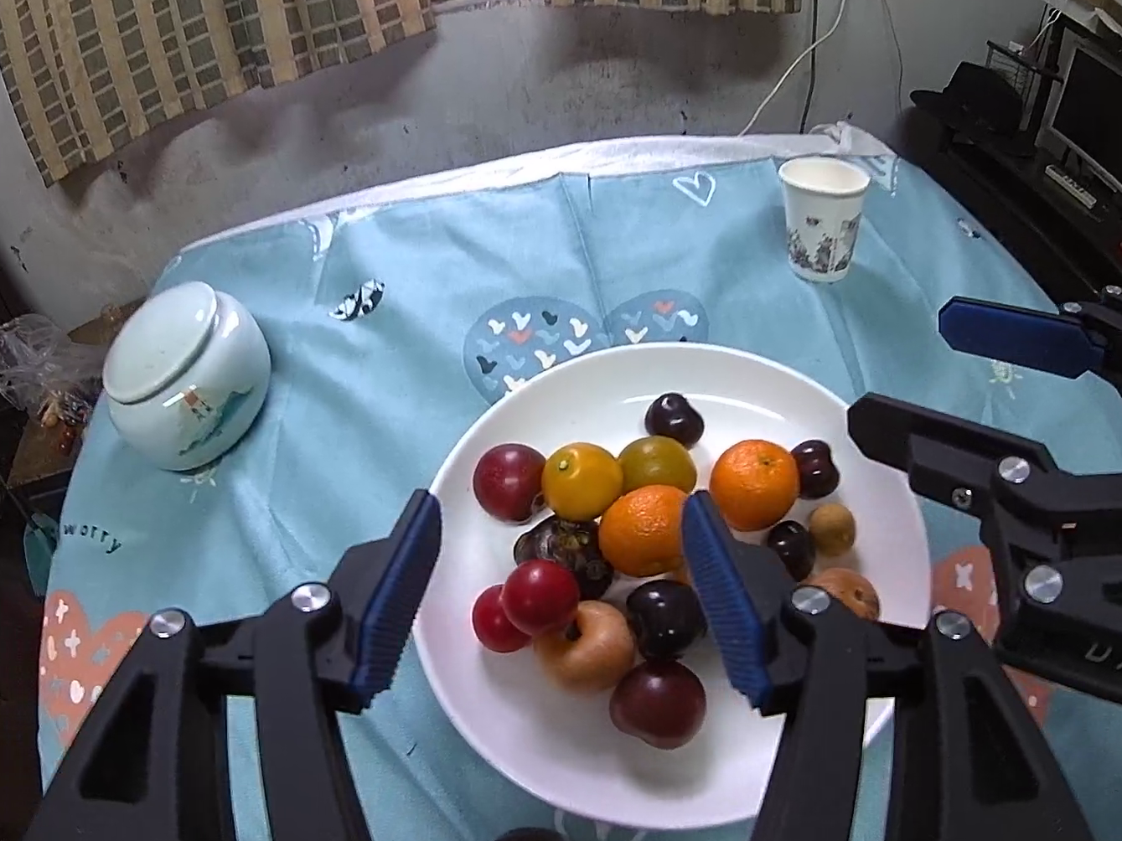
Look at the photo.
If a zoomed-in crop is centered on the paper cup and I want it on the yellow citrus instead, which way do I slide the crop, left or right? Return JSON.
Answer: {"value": "left"}
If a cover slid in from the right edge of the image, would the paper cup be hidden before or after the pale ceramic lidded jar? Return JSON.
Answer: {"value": "before"}
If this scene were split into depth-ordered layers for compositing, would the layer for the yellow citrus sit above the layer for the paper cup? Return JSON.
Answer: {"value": "yes"}
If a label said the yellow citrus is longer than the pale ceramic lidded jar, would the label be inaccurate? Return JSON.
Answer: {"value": "yes"}
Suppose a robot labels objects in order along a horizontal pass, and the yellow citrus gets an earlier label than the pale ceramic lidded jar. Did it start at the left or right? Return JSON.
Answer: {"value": "right"}
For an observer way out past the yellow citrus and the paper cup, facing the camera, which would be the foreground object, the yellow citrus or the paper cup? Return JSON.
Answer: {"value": "the paper cup"}
